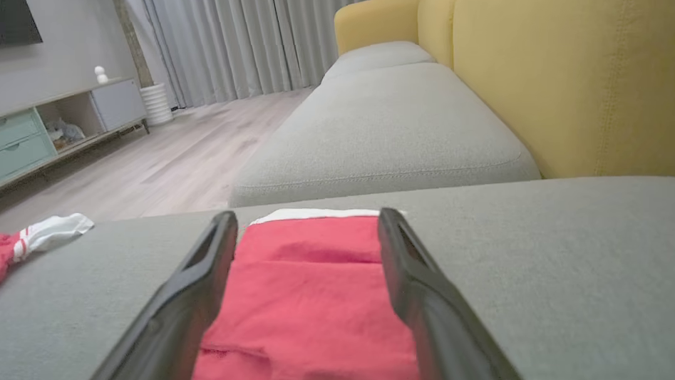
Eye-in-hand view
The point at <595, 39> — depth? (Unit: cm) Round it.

50

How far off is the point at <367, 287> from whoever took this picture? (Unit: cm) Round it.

23

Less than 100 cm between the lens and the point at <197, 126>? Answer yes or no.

No

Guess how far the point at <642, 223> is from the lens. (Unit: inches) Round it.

13

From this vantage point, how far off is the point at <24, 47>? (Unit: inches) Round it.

87

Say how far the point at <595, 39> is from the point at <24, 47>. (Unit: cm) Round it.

317

